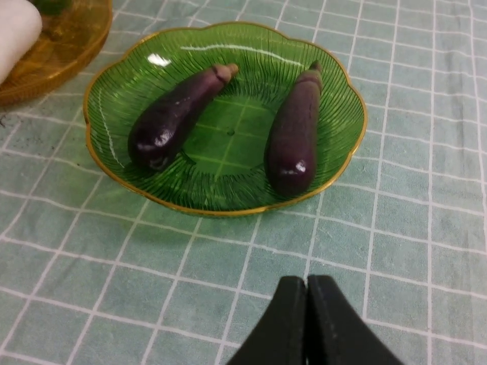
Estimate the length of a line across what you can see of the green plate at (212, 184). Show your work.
Real size: about 24.6 cm
Opposite edges: (87, 135), (364, 103)
Apparent size = sqrt((364 - 87)^2 + (135 - 103)^2) = 279 px
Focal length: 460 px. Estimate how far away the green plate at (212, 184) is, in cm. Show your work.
Depth = focal length * real size / apparent size = 460 * 24.6 / 279 = 40.6 cm
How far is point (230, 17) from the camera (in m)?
0.57
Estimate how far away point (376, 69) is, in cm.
52.8
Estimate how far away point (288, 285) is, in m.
0.11
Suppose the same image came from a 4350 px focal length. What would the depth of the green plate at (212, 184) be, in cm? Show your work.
Depth = focal length * real size / apparent size = 4350 * 24.6 / 279 = 383.5 cm
